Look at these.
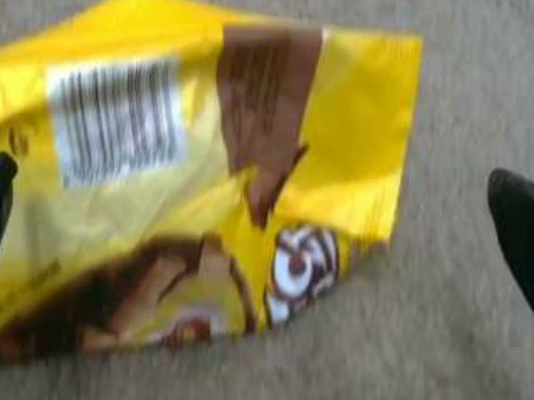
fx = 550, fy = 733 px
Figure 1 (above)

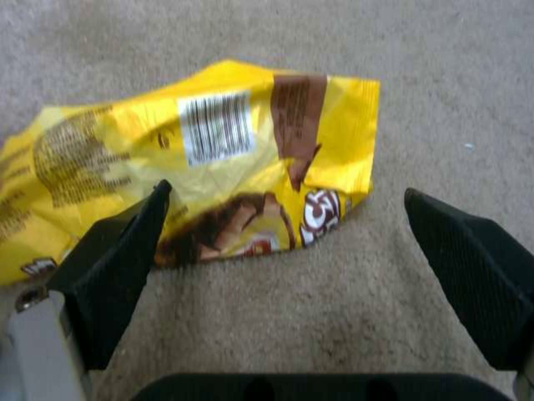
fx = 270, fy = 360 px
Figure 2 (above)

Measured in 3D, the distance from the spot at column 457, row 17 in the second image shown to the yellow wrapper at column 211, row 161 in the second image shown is 11.6 in.
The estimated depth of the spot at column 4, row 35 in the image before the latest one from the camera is 7.4 in.
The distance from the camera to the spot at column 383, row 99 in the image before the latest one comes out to 6.2 in.
